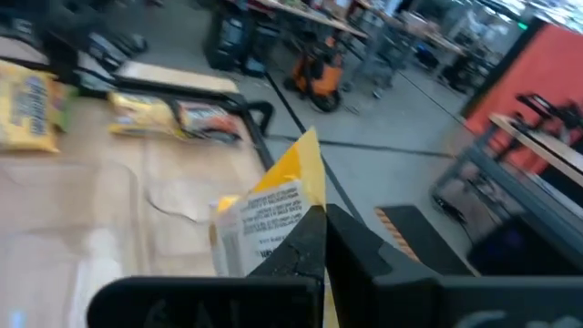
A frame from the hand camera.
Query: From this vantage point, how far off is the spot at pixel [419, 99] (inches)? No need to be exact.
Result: 187 inches
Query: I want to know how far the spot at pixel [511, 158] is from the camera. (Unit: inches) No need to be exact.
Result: 95 inches
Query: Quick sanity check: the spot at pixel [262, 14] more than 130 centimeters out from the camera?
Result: Yes
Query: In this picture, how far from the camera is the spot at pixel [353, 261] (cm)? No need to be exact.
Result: 7 centimeters
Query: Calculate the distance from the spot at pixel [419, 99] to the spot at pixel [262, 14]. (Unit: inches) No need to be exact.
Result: 119 inches
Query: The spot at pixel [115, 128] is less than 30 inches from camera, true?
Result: Yes
